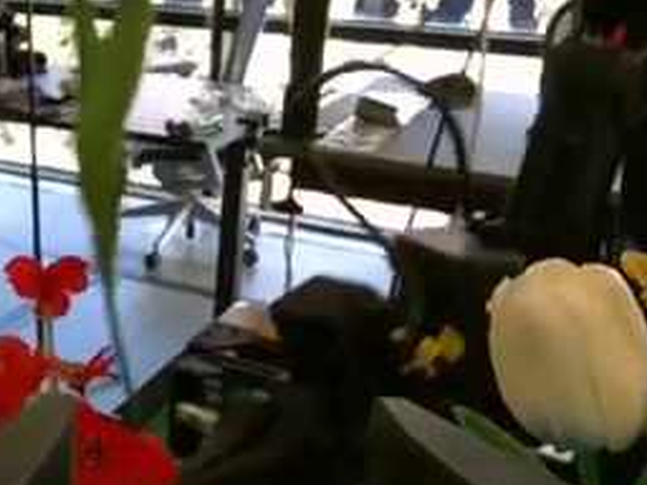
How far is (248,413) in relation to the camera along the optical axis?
0.393m

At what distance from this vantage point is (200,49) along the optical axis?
3.472m

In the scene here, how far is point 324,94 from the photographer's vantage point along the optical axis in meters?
1.228

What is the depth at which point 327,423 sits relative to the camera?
0.375 metres

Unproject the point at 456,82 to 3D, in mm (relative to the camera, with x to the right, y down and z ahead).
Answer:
(189, -239, 1315)

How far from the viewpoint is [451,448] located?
9.1 centimetres

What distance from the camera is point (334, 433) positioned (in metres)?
0.372

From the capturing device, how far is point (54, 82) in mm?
2320

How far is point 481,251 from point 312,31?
66.5cm

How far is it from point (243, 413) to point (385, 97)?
2.896ft

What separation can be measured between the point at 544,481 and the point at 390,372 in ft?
1.014

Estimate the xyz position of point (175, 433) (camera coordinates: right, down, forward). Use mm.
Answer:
(-122, 157, 660)

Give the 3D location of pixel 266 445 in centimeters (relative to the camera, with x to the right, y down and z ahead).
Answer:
(-2.6, 9.1, 36.7)

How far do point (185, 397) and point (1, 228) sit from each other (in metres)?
2.796

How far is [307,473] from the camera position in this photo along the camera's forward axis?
359mm

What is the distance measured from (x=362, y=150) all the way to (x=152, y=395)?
45.1 centimetres

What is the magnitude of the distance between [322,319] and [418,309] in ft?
0.153

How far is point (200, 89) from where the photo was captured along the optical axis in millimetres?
2423
